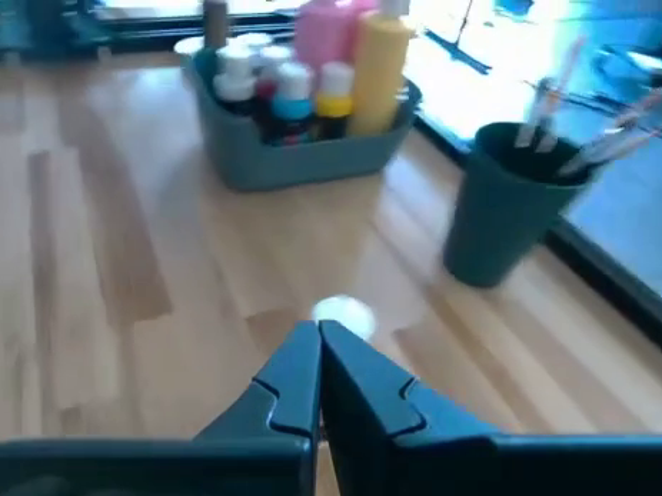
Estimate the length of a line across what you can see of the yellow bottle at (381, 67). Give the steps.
True size ≈ 4.3 cm
Edge pixels: (353, 62), (403, 71)
Size in the image = sqrt((403 - 353)^2 + (71 - 62)^2) = 51 px
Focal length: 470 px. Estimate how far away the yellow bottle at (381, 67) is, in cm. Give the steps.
Distance from the camera = focal length * true size / size in the image = 470 * 4.3 / 51 = 39.6 cm
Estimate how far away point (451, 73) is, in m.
2.76
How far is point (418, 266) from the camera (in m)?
0.38
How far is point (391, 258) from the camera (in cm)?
38.0
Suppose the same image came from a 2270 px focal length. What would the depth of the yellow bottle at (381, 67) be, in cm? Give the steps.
Distance from the camera = focal length * true size / size in the image = 2270 * 4.3 / 51 = 191.4 cm
